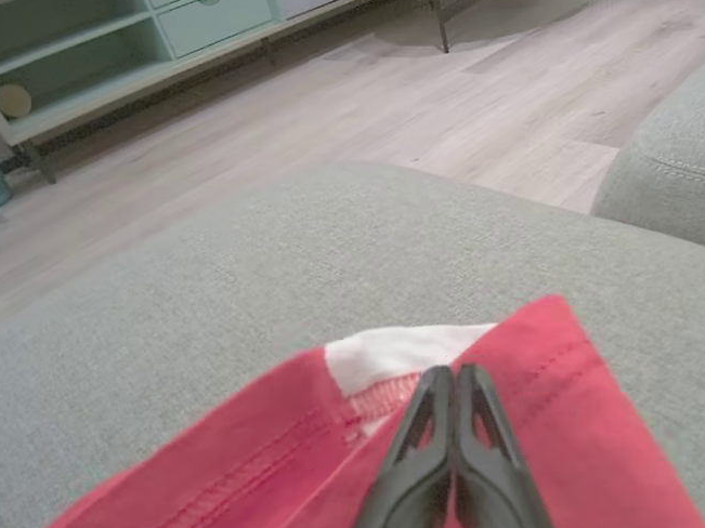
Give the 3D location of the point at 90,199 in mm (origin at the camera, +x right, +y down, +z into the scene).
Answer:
(-723, -171, 1676)

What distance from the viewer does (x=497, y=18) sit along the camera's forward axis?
84.42 inches

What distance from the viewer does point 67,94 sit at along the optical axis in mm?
2021

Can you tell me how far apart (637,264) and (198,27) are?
205.8cm

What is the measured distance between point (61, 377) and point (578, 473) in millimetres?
292

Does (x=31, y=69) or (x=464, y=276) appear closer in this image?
(x=464, y=276)

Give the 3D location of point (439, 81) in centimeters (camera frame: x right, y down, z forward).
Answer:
(27.1, -55.7, 170.8)

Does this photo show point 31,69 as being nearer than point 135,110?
Yes

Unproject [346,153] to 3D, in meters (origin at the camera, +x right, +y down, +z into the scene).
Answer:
(-0.011, -0.280, 1.444)

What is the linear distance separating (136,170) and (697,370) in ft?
5.844

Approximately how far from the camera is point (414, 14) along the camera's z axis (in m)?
2.531

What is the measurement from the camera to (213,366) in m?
0.265

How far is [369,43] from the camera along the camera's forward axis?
7.441ft

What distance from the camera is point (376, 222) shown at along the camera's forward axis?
0.352 meters

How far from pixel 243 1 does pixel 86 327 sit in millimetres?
1996

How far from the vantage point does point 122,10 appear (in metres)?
1.996

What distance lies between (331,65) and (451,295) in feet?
6.737

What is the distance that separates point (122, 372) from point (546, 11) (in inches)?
87.09

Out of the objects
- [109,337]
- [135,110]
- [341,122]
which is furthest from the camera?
[135,110]

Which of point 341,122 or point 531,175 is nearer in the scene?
point 531,175

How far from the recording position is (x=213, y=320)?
30.0cm

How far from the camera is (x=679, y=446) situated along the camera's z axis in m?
0.152

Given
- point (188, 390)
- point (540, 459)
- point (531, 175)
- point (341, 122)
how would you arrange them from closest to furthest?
point (540, 459), point (188, 390), point (531, 175), point (341, 122)
